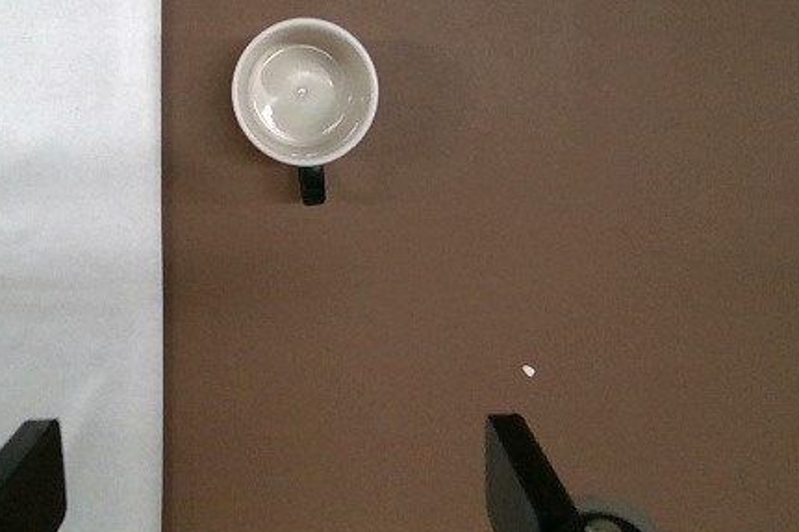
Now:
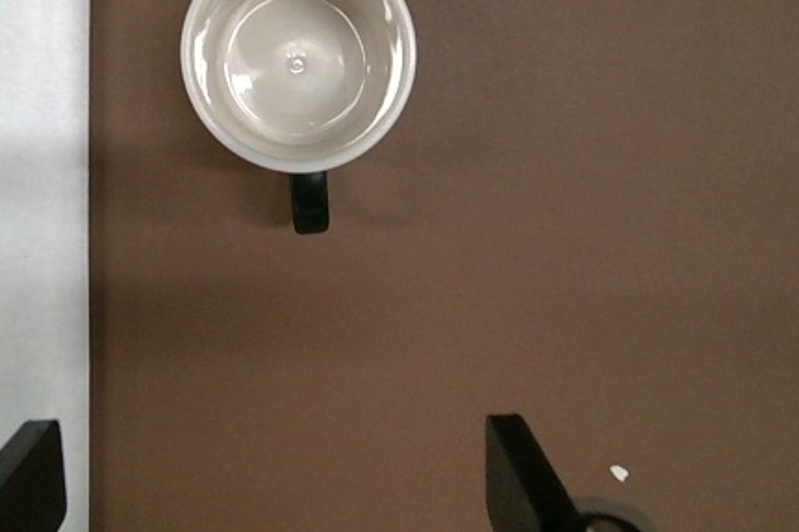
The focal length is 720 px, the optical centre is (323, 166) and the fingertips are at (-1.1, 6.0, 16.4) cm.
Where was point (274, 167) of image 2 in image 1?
[290, 162]
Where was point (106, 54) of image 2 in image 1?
[172, 89]
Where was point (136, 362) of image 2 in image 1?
[195, 302]
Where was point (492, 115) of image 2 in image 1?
[435, 124]
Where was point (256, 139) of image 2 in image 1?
[277, 144]
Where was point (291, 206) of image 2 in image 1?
[300, 187]
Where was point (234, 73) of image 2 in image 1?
[260, 100]
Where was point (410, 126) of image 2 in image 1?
[378, 133]
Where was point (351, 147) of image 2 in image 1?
[339, 148]
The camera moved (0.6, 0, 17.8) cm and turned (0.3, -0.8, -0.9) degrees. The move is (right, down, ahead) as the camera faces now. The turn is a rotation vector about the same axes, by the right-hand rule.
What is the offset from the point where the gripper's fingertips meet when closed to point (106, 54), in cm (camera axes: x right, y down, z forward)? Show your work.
In image 1: (172, 89)
Lens distortion: small
With the camera's turn undone = (172, 89) rotated by (-0.3, 0.8, 0.9) degrees = (184, 91)
Disparity in x = 184 - 106 = 78 px
Pixels from centre = 184 - 323 = -139 px
Depth = (focal length · move right - pixels from centre · move ahead) / disparity = (720 · 0.6 - (-139) · 17.8) / 78 = (432 - (-2474.2)) / 78 = 2906.2 / 78 = 37.3 cm
Right of the camera = (x - centre x) · depth / focal length = (106 - 323) · 37.3 / 720 = -11.2 cm
Down from the camera = (y - centre y) · depth / focal length = (54 - 166) · 37.3 / 720 = -5.8 cm
Offset = (right, down, depth) - fingertips = (-11.2, -5.8, 37.3) - (-1.1, 6.0, 16.4) = (-10.1, -11.8, 20.9) cm
If I closed now, would that point be between the fingertips? no
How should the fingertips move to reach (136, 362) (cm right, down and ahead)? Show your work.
In image 1: (195, 302)
Lens distortion: small
With the camera's turn undone = (195, 302) rotated by (-0.3, 0.8, 0.9) degrees = (203, 304)
Disparity in x = 203 - 136 = 67 px
Pixels from centre = 203 - 323 = -120 px
Depth = (focal length · move right - pixels from centre · move ahead) / disparity = (720 · 0.6 - (-120) · 17.8) / 67 = (432 - (-2136)) / 67 = 2568 / 67 = 38.3 cm
Right of the camera = (x - centre x) · depth / focal length = (136 - 323) · 38.3 / 720 = -9.9 cm
Down from the camera = (y - centre y) · depth / focal length = (362 - 166) · 38.3 / 720 = 10.4 cm
Offset = (right, down, depth) - fingertips = (-9.9, 10.4, 38.3) - (-1.1, 6.0, 16.4) = (-8.8, 4.4, 21.9) cm
If I closed now, would that point be between the fingertips? no
